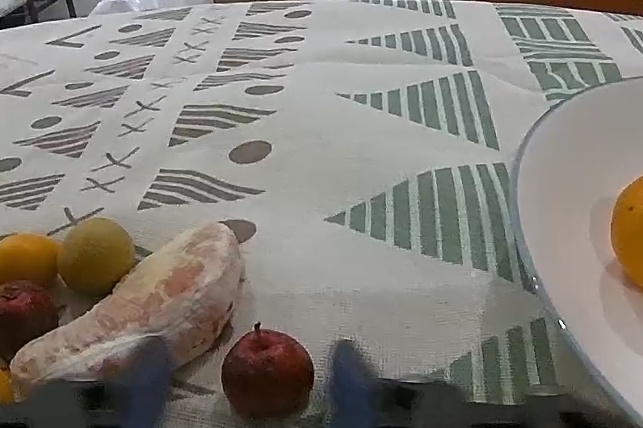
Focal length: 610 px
For the small red apple near (266, 373), the width is 2.5 centimetres.
Between the small red apple near (266, 373) and the white plate near (640, 127), the distance is 17.2 centimetres.
Given the white plate near (640, 127) and the small red apple near (266, 373), the farther one from the lens is the white plate.
